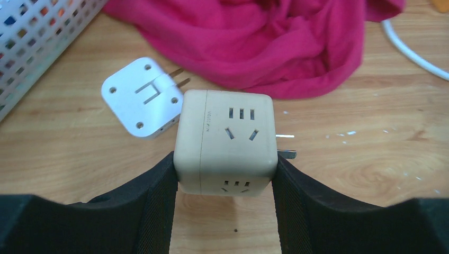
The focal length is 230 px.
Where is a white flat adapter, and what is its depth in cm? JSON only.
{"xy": [140, 98], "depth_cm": 20.3}
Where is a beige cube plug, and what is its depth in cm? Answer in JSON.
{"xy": [224, 143], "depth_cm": 12.3}
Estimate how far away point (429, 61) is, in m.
0.261
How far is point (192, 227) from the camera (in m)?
0.191
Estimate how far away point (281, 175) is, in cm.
11.9
